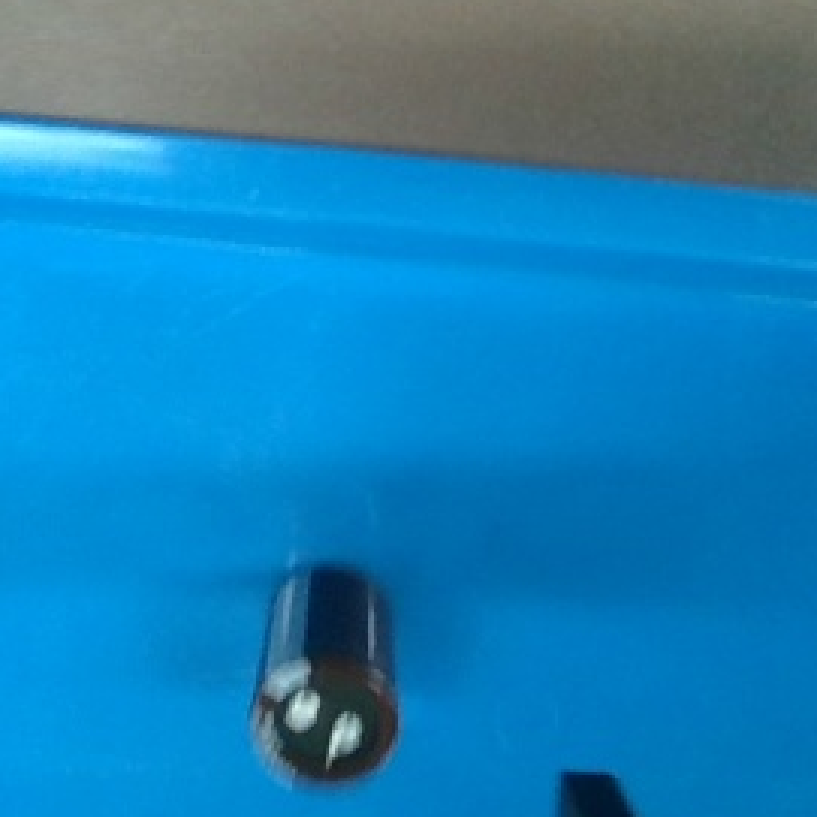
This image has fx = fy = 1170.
The capacitor: how wide?
A) 1.3 cm B) 5.6 cm C) 2.7 cm
-> C)
